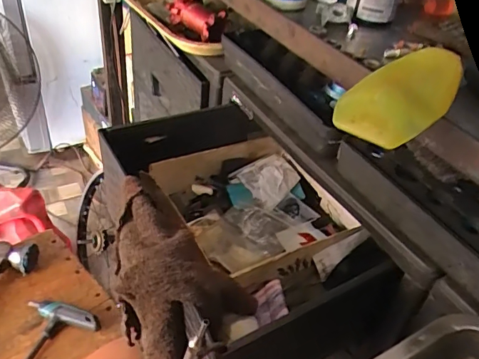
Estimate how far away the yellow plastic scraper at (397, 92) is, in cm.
30.6
